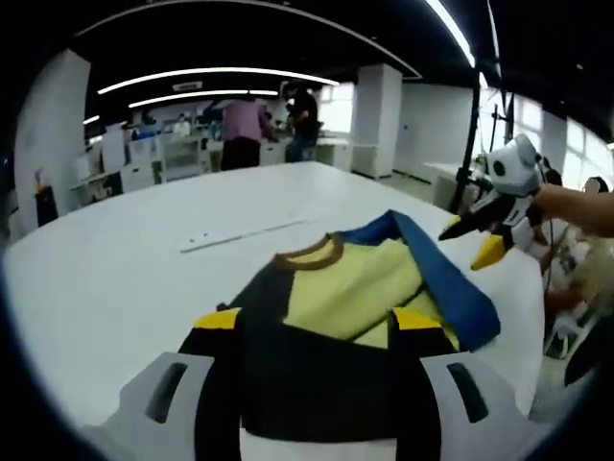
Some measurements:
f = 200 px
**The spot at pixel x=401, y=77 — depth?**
350.3 centimetres

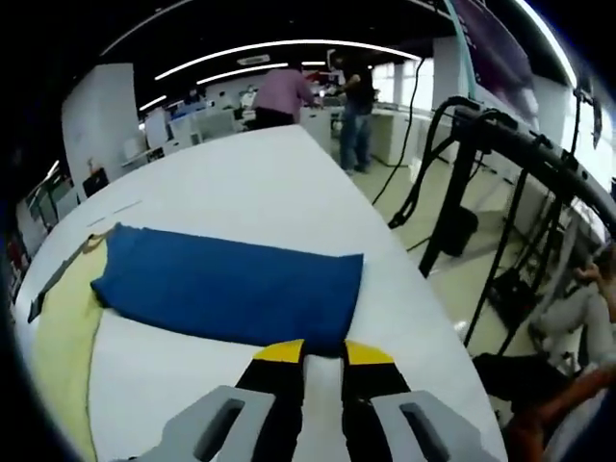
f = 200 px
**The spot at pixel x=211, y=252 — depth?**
19.3 centimetres

